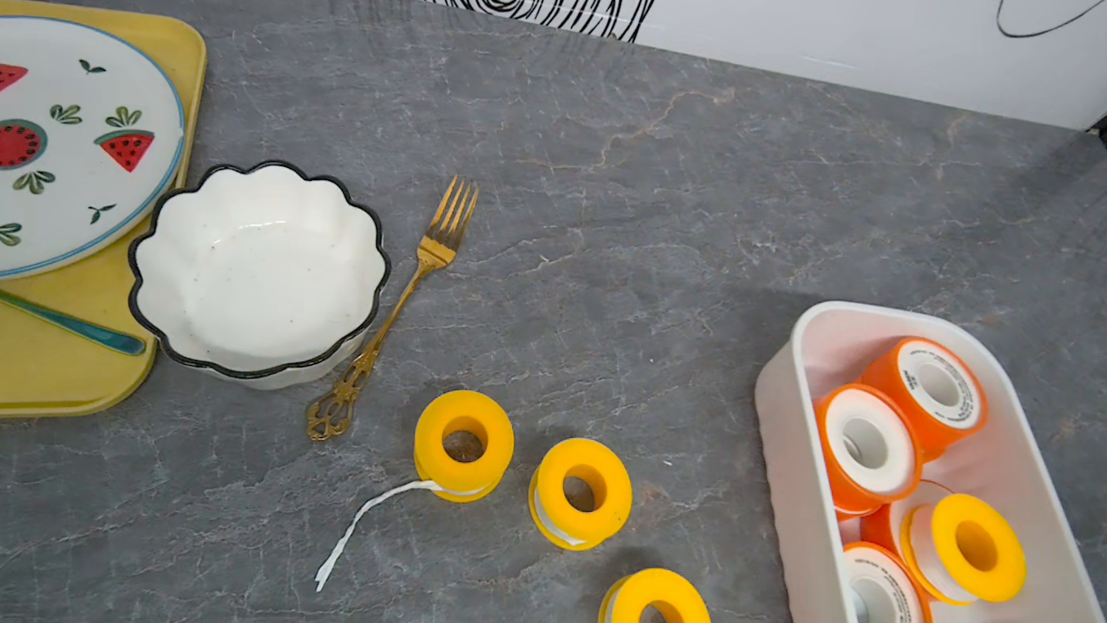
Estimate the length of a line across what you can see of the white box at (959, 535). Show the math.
Physical span: about 17.7 cm
Edges: (789, 599), (1057, 499)
Span in pixels = sqrt((1057 - 789)^2 + (599 - 499)^2) = 286 px
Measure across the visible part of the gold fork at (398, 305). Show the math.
Physical span: about 21.9 cm
Edges: (314, 439), (475, 185)
Span in pixels = sqrt((475 - 314)^2 + (439 - 185)^2) = 301 px
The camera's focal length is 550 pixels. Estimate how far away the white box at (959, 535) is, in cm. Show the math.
Depth = focal length * physical span / span in pixels = 550 * 17.7 / 286 = 34.0 cm
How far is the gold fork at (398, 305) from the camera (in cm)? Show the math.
Depth = focal length * physical span / span in pixels = 550 * 21.9 / 301 = 40.0 cm
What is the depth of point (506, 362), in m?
0.375
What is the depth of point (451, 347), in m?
0.371
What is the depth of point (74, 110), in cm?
37.7
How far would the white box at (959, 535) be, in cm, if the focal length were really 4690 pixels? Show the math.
Depth = focal length * physical span / span in pixels = 4690 * 17.7 / 286 = 290.3 cm
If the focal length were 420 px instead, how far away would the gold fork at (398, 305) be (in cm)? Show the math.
Depth = focal length * physical span / span in pixels = 420 * 21.9 / 301 = 30.6 cm
